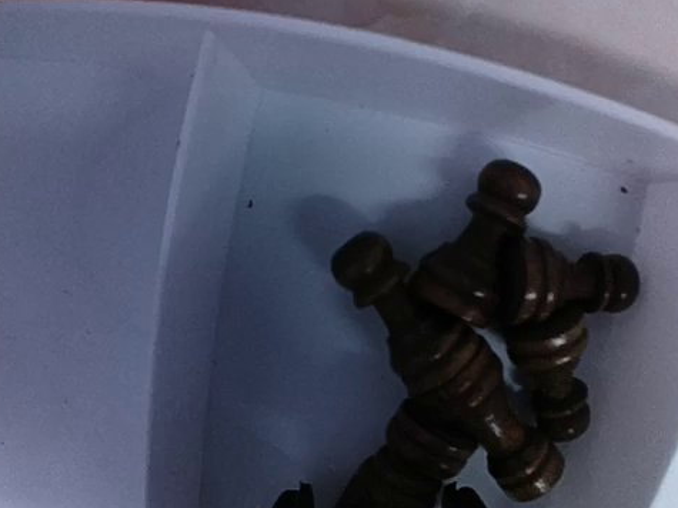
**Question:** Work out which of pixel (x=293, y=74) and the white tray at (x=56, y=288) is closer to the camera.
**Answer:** Pixel (x=293, y=74).

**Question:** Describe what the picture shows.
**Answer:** Several dark brown chess pawns lie piled together in one compartment of a white divided container, with the dark tips of a gripper at the bottom edge.

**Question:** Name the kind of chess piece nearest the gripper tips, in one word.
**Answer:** Pawn

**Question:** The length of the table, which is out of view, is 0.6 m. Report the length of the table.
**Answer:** The table is 0.6 m long.

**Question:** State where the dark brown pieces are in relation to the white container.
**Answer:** Inside the white container

